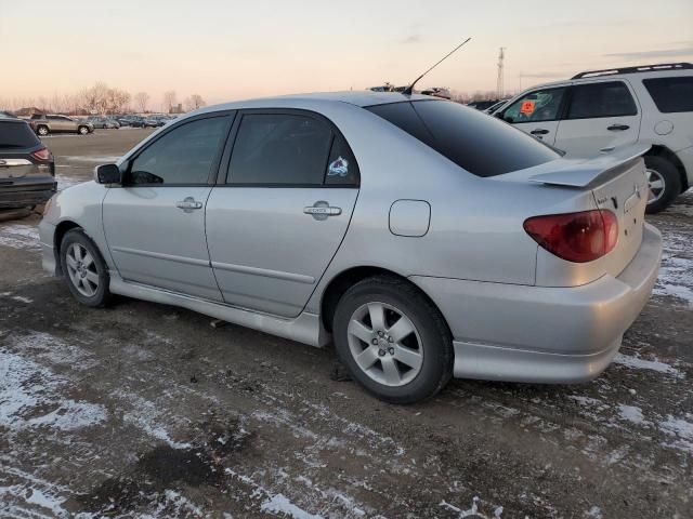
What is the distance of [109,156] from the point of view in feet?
64.3

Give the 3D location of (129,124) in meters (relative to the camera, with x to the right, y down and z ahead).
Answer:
(-26.47, -16.44, 67.94)

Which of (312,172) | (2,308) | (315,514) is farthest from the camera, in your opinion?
(2,308)

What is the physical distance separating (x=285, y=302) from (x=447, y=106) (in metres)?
1.59

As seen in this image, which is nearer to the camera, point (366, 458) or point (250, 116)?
point (366, 458)

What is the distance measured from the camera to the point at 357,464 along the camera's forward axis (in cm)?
246

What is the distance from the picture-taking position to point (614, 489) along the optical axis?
7.31ft

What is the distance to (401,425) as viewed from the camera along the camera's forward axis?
2.75m

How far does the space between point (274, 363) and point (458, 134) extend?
1.76 m

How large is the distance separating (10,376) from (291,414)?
1.80 metres

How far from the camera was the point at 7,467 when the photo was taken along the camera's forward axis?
2.51m

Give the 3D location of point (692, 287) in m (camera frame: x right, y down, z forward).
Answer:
(2.77, 0.22, 4.46)

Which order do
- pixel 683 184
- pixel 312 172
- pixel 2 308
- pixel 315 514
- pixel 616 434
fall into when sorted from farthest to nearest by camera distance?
1. pixel 683 184
2. pixel 2 308
3. pixel 312 172
4. pixel 616 434
5. pixel 315 514

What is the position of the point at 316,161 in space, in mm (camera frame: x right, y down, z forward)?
(-166, -546, 3102)

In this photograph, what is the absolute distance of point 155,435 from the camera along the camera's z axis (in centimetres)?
273

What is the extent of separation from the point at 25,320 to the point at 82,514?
256 cm

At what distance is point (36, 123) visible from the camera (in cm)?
4062

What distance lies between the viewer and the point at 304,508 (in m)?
2.20

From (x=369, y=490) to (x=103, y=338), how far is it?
247 cm

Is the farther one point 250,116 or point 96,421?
point 250,116

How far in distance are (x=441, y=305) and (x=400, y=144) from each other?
847 millimetres

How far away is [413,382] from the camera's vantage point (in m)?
2.82

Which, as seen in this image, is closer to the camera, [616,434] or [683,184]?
[616,434]
